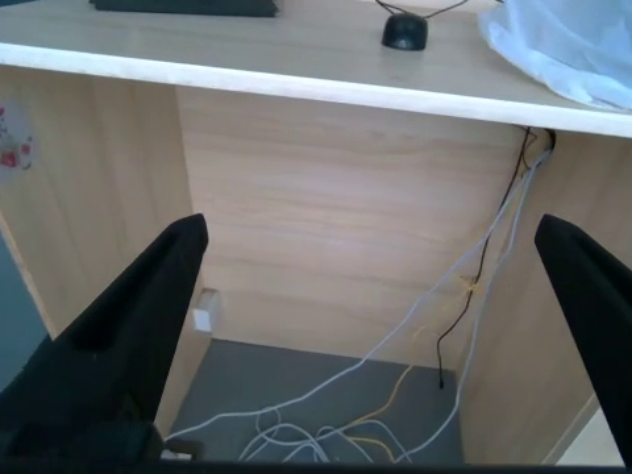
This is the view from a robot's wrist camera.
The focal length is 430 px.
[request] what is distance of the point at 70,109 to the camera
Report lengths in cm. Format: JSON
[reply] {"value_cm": 61.6}
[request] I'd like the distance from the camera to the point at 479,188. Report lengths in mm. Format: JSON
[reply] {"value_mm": 917}
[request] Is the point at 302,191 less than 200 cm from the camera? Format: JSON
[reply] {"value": true}
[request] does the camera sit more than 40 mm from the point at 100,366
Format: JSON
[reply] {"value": true}
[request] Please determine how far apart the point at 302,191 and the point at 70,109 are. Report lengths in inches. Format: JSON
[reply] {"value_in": 19.4}
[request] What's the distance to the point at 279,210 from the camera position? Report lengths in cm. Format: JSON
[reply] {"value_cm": 103.1}
